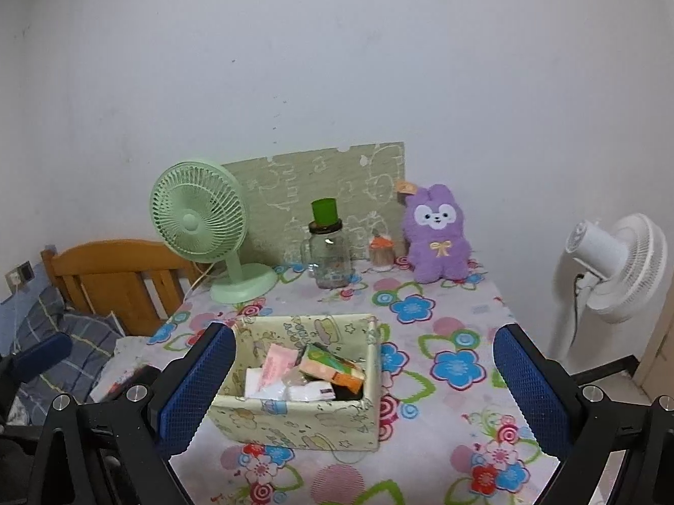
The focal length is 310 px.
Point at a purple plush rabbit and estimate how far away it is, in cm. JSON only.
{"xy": [432, 222], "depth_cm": 65.8}
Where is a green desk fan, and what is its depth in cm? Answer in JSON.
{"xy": [198, 209], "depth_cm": 53.0}
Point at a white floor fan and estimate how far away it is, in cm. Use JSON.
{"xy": [623, 261], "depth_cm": 56.0}
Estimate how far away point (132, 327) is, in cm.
91.4
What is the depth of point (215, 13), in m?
0.582
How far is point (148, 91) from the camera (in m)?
0.653
